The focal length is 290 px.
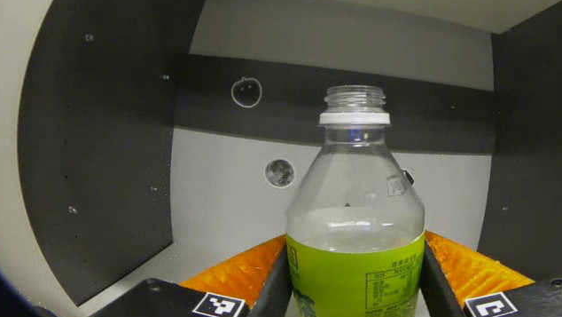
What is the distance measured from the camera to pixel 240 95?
0.370 m

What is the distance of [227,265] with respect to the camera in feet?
0.410

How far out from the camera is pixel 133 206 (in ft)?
0.960

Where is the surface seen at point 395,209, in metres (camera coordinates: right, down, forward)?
(0.043, 0.024, 0.102)

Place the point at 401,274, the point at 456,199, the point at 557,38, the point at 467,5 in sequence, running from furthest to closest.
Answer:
the point at 456,199 → the point at 467,5 → the point at 557,38 → the point at 401,274

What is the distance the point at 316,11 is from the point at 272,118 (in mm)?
184

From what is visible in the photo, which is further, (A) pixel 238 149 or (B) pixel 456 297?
(A) pixel 238 149

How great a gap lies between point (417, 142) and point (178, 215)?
36.4 cm

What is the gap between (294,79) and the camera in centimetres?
36.1

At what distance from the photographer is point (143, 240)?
12.27 inches

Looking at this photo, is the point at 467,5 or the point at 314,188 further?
the point at 467,5

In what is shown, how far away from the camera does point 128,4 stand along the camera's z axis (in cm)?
20.2

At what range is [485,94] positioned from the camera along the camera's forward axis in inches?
13.18

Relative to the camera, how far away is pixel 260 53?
1.193 ft

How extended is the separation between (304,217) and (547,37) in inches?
15.13

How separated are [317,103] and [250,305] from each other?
0.310m

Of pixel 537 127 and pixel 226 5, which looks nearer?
pixel 537 127

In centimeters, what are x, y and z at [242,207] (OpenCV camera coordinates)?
(-5.5, 7.7, 38.8)

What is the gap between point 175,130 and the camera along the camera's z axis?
1.262 feet

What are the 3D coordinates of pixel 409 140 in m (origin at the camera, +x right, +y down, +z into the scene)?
(0.173, -0.024, 0.354)

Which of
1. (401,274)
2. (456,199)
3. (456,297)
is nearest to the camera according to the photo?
(456,297)

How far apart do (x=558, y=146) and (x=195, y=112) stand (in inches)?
18.41

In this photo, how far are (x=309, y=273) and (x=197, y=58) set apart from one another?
0.360 meters
